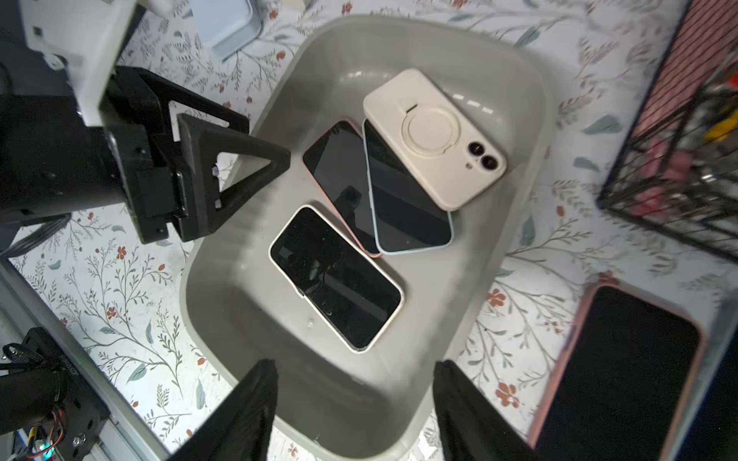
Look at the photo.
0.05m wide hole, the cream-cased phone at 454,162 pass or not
No.
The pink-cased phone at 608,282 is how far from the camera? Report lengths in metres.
0.220m.
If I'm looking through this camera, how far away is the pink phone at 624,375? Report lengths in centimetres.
20.0cm.
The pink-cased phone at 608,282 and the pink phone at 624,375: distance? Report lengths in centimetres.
6.7cm.
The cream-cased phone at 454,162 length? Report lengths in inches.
5.9in.
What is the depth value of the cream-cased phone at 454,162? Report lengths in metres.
0.249m.
